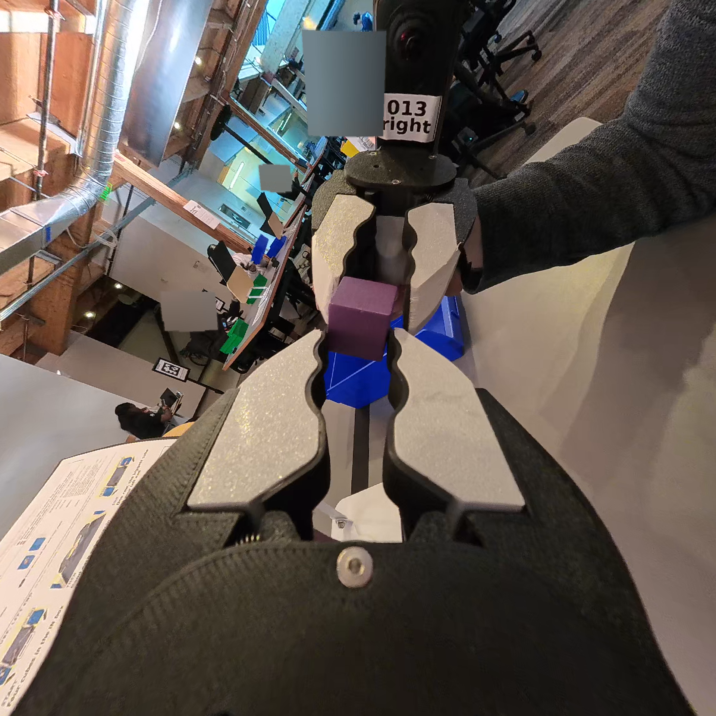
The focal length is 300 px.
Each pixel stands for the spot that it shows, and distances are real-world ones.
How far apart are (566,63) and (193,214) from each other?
4.13 m

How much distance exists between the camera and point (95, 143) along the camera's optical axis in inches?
125.27

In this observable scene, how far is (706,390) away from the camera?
0.26m

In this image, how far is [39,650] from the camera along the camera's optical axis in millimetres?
304

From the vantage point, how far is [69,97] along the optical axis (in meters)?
3.19

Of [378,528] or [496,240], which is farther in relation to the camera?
[378,528]

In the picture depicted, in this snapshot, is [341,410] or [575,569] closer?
[575,569]

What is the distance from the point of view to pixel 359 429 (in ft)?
2.04

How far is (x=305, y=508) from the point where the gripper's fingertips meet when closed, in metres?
0.09

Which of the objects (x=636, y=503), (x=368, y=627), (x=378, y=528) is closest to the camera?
(x=368, y=627)

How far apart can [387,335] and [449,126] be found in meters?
2.31

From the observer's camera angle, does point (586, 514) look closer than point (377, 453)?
Yes

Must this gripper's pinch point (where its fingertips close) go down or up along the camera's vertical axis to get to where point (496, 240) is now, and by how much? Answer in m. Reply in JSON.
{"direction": "up", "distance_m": 0.102}

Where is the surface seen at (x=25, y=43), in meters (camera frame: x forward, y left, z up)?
(2.733, 3.021, 2.865)

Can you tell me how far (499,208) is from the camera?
28.2cm

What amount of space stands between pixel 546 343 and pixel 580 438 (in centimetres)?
12.9

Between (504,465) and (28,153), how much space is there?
4.87 meters

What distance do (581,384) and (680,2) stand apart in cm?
31.6

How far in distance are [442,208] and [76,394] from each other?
5.16m

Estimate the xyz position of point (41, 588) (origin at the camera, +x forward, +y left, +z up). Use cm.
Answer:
(34.9, 36.7, -26.8)

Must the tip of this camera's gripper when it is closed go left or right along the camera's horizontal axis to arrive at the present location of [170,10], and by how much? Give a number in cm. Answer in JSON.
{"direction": "left", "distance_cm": 180.3}

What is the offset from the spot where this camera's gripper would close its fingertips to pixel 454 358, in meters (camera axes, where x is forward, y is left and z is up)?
(0.354, -0.160, -0.011)

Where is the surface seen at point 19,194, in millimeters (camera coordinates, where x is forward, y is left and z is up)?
(3648, 4114, 1986)

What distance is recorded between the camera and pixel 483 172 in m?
2.12

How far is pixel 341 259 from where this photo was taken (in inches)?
5.91

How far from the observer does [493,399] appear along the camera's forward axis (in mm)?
89

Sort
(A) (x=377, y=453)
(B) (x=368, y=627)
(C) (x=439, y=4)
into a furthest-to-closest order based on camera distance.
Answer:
(A) (x=377, y=453) > (C) (x=439, y=4) > (B) (x=368, y=627)
